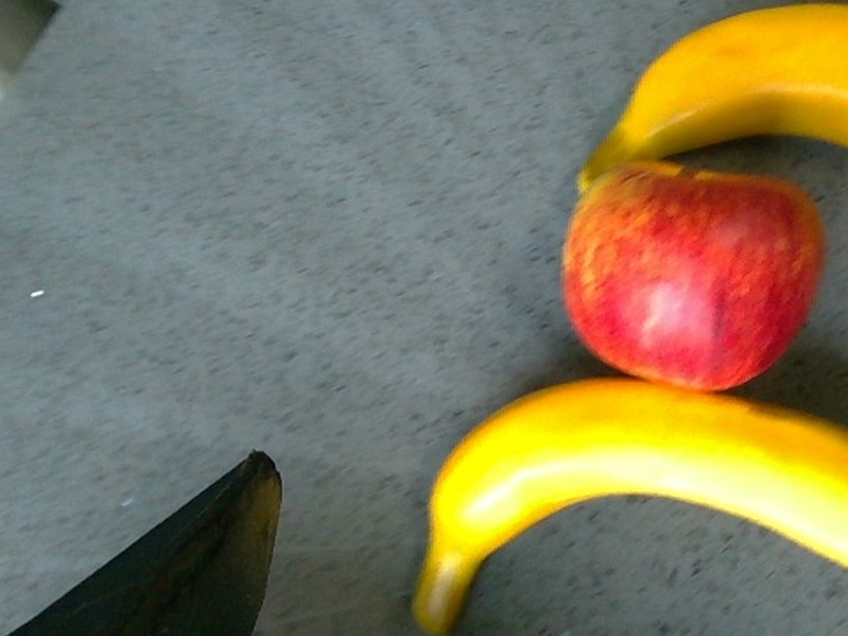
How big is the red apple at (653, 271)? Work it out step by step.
Actual size ≈ 6.9 cm
Edge pixels: (564, 259), (814, 294)
Size in the image = √((814 - 564)² + (294 - 259)²) = 252 px
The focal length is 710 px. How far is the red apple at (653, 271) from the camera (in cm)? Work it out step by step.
Depth = focal length × actual size / size in the image = 710 × 6.9 / 252 = 19.4 cm
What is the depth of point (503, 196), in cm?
28.8
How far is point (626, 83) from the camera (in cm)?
28.5
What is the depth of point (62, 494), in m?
0.316
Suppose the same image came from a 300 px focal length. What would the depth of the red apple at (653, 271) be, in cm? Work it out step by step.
Depth = focal length × actual size / size in the image = 300 × 6.9 / 252 = 8.2 cm
